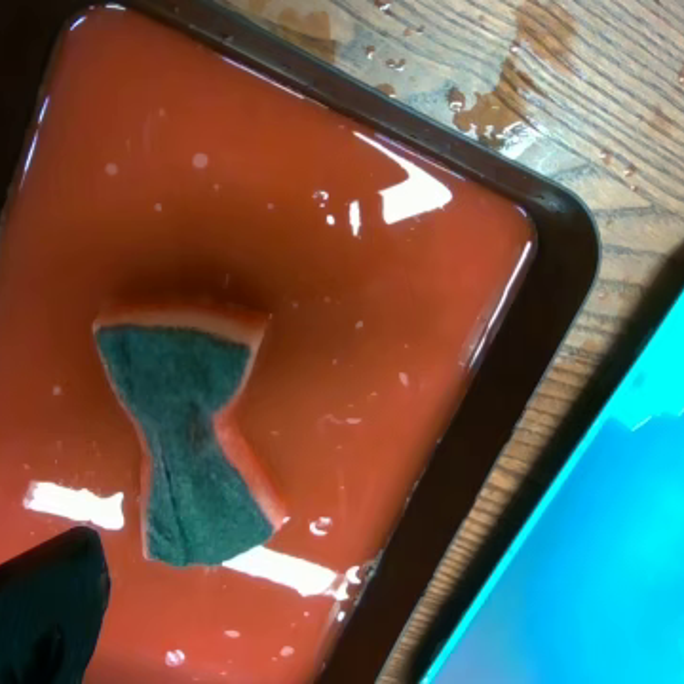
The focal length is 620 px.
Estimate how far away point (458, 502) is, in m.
0.229
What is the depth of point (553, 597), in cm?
29.0
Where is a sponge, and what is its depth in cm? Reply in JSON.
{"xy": [179, 350], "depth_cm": 19.3}
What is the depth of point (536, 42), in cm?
21.7
